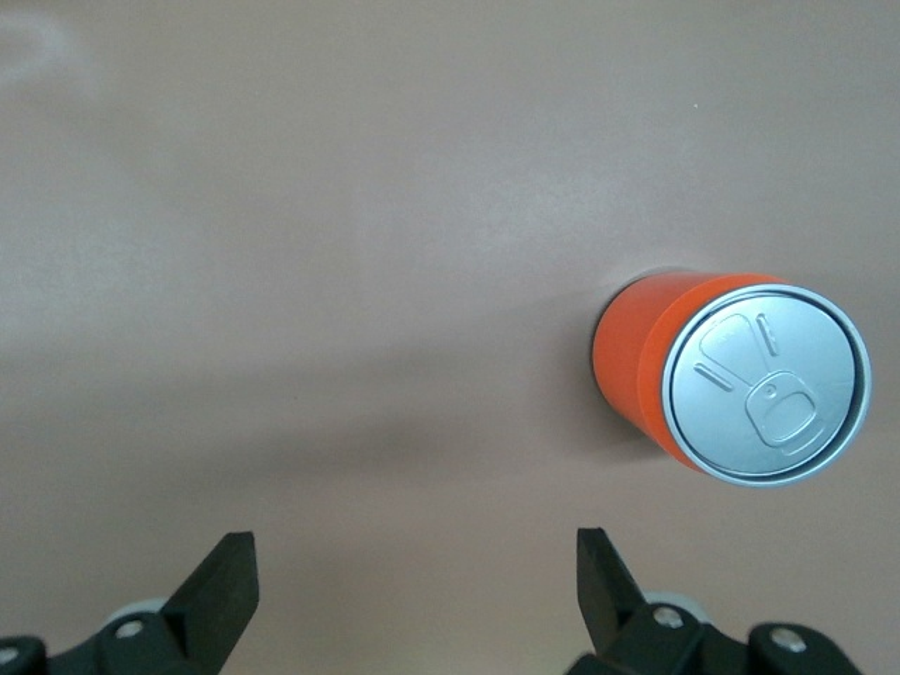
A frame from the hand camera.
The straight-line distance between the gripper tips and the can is 14.1in.
